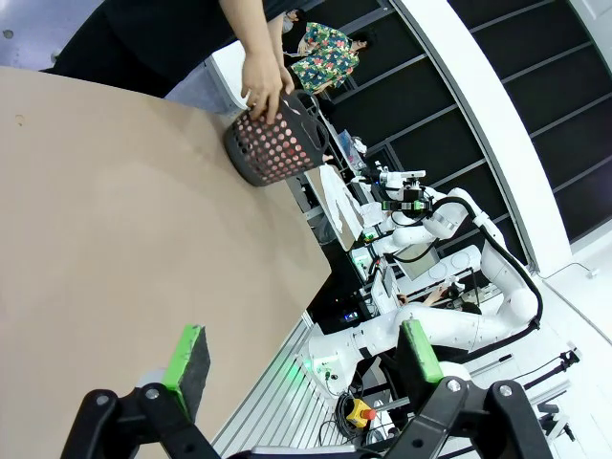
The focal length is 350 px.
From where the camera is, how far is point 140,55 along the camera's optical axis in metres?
0.586

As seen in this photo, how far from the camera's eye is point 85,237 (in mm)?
372

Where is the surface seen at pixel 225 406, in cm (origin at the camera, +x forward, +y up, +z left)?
(45.6, -25.1, 11.7)

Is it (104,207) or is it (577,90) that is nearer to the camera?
(104,207)

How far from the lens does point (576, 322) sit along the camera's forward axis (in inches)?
105.10

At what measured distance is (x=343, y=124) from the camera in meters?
4.362

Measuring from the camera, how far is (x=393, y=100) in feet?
13.411

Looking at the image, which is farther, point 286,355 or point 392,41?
point 392,41

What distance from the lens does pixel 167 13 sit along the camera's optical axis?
1.767ft

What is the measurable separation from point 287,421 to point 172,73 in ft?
2.913

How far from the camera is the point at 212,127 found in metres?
0.858

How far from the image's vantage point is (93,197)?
0.408 meters

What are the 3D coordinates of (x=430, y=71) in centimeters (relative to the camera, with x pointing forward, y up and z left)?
(382.7, 205.6, -157.4)

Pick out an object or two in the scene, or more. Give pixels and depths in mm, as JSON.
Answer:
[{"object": "basket", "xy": [278, 143], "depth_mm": 813}]

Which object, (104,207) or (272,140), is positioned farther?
(272,140)

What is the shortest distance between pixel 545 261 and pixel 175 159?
470.6cm

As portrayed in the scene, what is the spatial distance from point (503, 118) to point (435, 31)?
1.344 meters

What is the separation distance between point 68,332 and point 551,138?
15.676 feet
